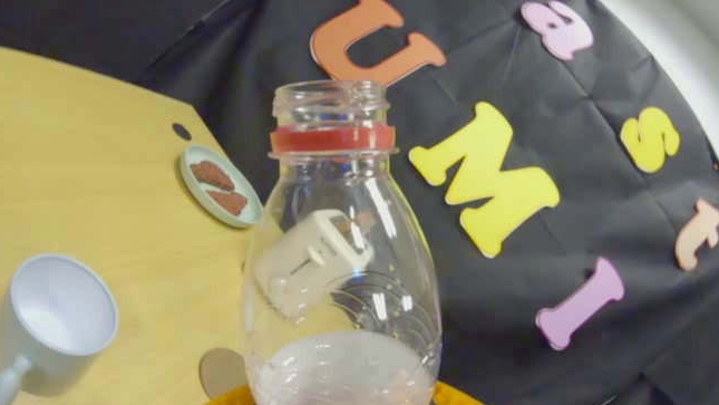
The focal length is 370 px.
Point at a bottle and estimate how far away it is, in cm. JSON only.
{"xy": [341, 286], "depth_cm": 8.8}
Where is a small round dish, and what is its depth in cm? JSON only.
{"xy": [197, 155], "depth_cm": 72.1}
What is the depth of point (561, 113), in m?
0.83
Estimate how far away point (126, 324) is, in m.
0.34
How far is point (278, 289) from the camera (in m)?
0.09
